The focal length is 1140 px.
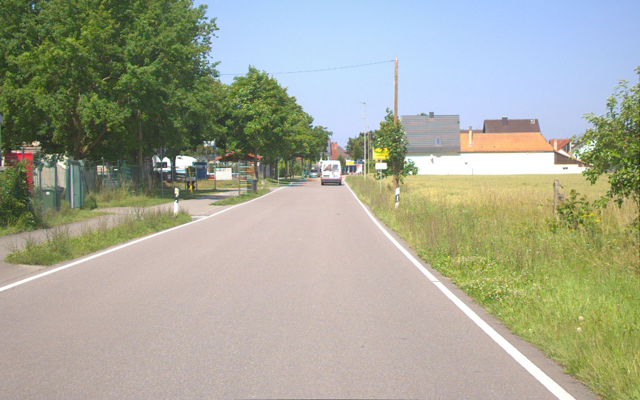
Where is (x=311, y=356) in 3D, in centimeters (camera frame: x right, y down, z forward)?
(-5, 134, 958)

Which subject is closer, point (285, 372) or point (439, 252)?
point (285, 372)

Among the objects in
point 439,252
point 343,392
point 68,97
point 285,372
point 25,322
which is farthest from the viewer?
point 68,97

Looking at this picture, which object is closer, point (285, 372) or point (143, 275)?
point (285, 372)

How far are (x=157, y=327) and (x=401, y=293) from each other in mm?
4251

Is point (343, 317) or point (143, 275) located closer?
point (343, 317)

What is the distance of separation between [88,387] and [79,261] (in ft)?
37.5

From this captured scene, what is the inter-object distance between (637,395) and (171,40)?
173 feet

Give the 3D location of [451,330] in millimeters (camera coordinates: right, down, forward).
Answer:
(1325, 1325, 11361)

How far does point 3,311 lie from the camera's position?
1244 centimetres

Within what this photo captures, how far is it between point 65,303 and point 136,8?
47666 millimetres

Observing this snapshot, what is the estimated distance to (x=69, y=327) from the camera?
11274 mm

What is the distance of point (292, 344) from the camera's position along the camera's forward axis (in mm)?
10396

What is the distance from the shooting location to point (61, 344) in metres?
10.3

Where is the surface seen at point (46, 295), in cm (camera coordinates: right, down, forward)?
(-337, 122, 1416)

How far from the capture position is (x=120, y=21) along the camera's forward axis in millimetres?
56104

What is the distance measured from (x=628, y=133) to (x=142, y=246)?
998 cm

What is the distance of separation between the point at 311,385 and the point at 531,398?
157 cm

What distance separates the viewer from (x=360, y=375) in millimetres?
8727

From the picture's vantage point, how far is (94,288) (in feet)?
49.1

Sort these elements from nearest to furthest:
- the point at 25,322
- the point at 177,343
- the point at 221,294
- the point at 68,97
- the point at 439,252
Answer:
the point at 177,343, the point at 25,322, the point at 221,294, the point at 439,252, the point at 68,97

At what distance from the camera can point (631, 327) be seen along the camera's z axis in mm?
9382

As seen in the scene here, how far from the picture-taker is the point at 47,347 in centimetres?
1001
